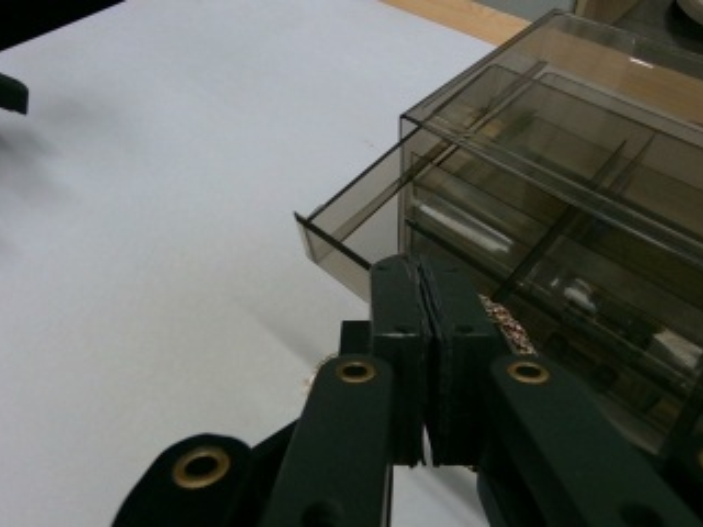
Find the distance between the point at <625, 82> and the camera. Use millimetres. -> 261 mm
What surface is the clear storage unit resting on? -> A white tabletop
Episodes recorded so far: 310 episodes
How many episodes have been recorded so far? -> So far, 310 episodes have been recorded.
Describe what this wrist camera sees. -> A dark gripper with brass-coloured fittings reaches over a white tabletop. On the right is a smoky see-through organizer with a drawer pulled out and some small items inside. A strip of wood-coloured surface shows along the top edge.
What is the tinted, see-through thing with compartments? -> A plastic drawer organizer
